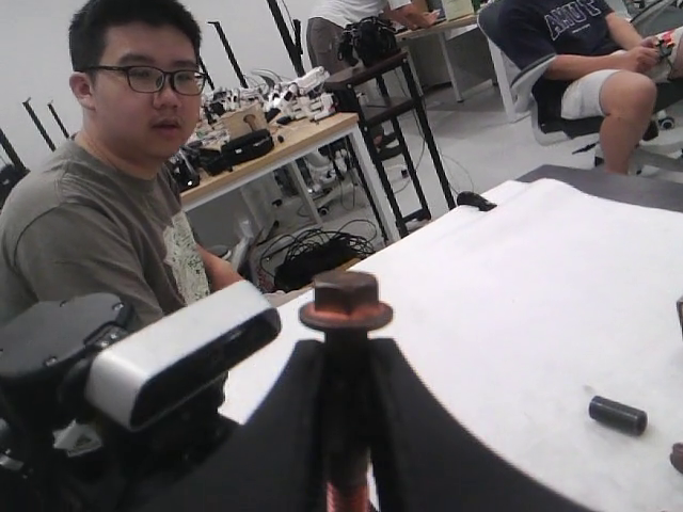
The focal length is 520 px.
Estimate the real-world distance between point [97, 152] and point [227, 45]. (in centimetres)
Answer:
Around 285.4 cm.
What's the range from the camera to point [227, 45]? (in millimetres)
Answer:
Around 3343 mm.
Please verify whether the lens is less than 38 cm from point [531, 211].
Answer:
no
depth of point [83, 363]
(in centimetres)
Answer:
The camera is 18.8 cm from point [83, 363].
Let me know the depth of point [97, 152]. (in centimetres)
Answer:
Estimated at 72.8 cm.
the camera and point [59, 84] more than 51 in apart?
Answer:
yes
